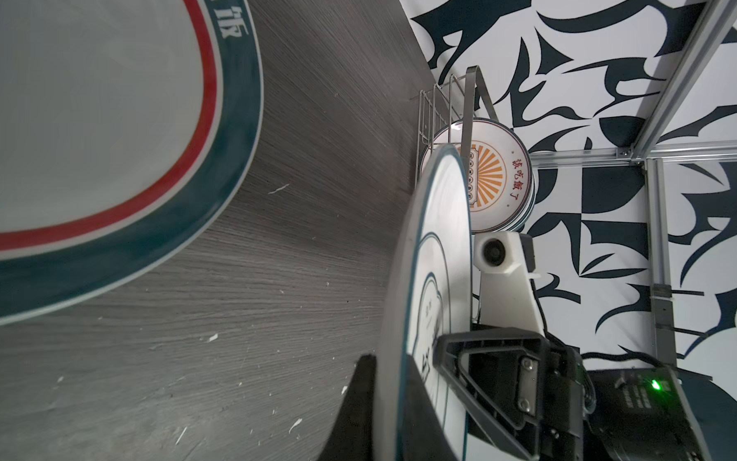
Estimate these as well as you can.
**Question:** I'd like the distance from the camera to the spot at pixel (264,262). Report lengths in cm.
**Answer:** 24.0

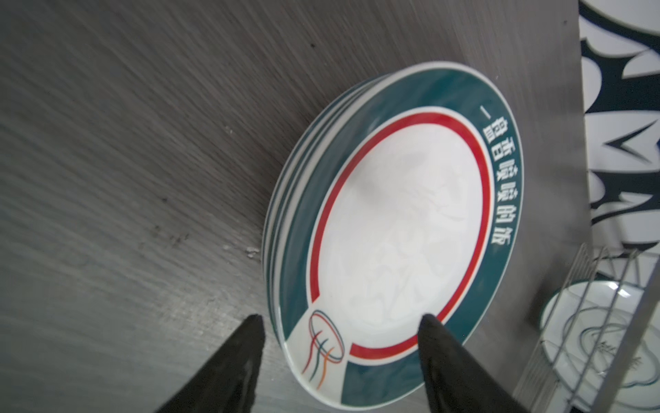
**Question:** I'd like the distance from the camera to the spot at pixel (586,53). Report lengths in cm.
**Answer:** 31.3

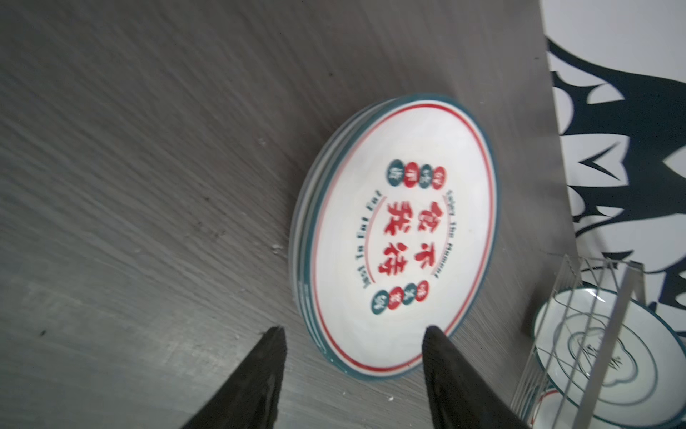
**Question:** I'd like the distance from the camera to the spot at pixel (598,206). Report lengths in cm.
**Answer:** 49.1

